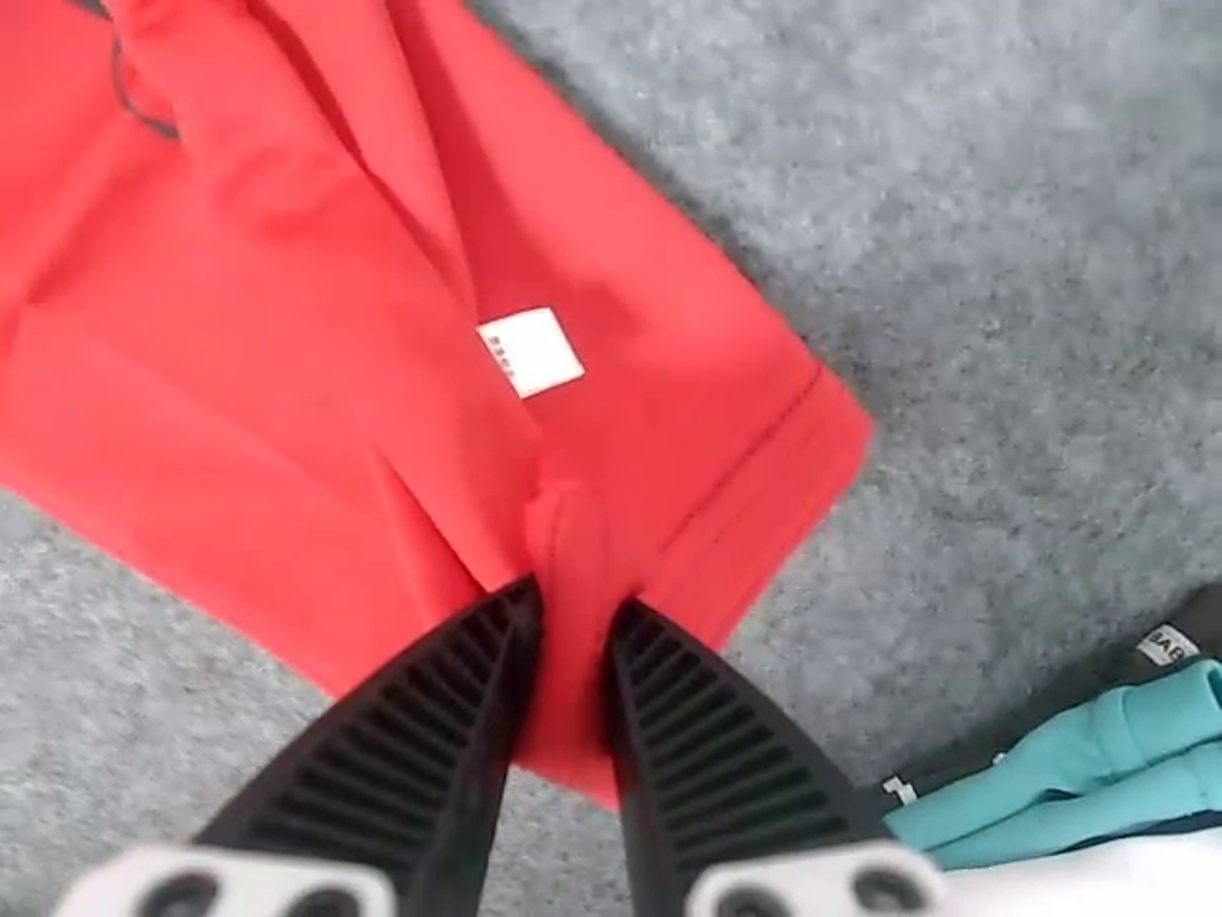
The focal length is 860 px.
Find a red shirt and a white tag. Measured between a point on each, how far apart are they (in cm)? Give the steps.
Red shirt: pixel (287, 383), depth ≈ 18.3 cm
White tag: pixel (529, 350), depth ≈ 18.0 cm
Difference in the image plane ≈ 5.2 cm
Depth difference = 18.3 − 18.0 = 0.3 cm
Total distance = √(difference in the image plane² + depth difference²) = √(5.2² + 0.3²) = 5.2 cm
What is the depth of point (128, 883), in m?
0.068
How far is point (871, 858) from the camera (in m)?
0.076
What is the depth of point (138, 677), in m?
0.222
